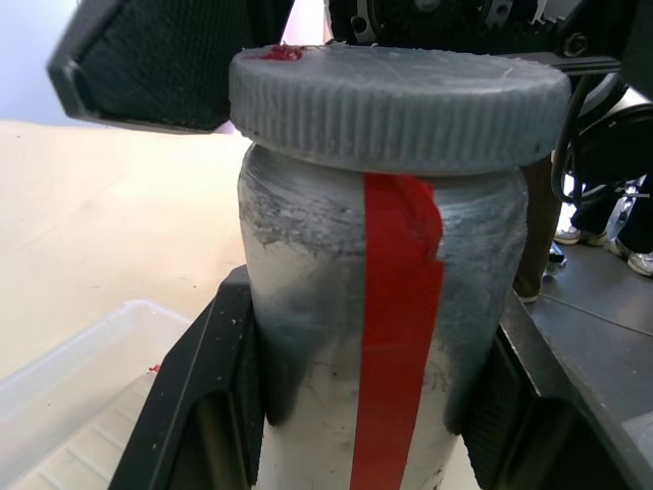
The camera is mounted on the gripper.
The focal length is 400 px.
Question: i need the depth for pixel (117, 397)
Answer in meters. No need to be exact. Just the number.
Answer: 0.21

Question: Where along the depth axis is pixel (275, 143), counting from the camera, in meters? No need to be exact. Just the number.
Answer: 0.05

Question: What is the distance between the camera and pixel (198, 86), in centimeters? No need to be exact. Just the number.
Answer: 7

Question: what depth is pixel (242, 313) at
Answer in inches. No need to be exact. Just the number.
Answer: 3

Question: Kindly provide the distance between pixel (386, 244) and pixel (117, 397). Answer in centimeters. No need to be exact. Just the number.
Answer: 21

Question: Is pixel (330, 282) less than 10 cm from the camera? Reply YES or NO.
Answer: YES

